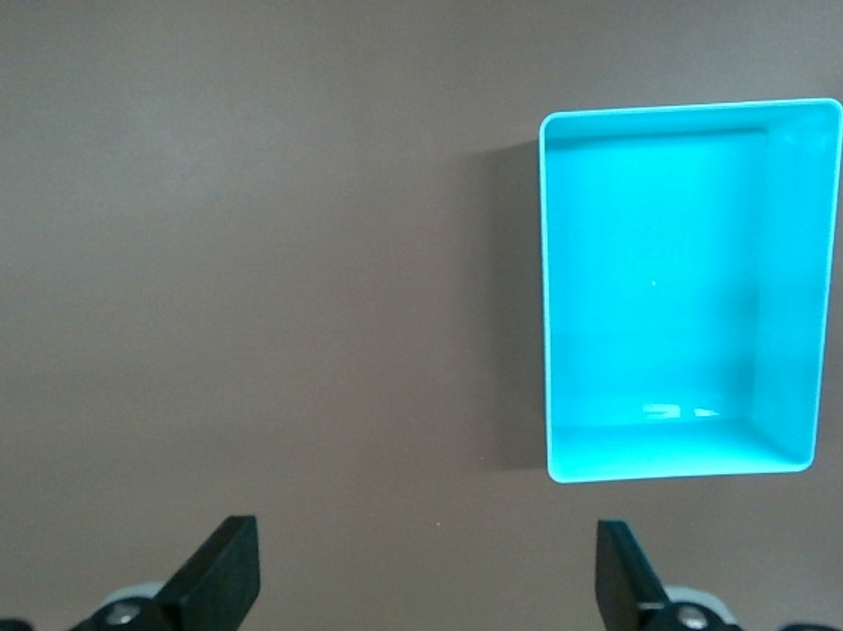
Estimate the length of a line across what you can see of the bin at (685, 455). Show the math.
True size ≈ 25.5 cm
Edge pixels: (544, 294), (830, 287)
Apparent size = sqrt((830 - 544)^2 + (294 - 287)^2) = 286 px
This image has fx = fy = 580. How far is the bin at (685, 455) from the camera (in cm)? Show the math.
Distance from the camera = focal length * true size / apparent size = 580 * 25.5 / 286 = 51.7 cm
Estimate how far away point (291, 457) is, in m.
0.630
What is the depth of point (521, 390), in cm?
61.2
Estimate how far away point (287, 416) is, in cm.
62.1
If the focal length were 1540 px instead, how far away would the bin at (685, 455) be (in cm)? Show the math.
Distance from the camera = focal length * true size / apparent size = 1540 * 25.5 / 286 = 137.3 cm
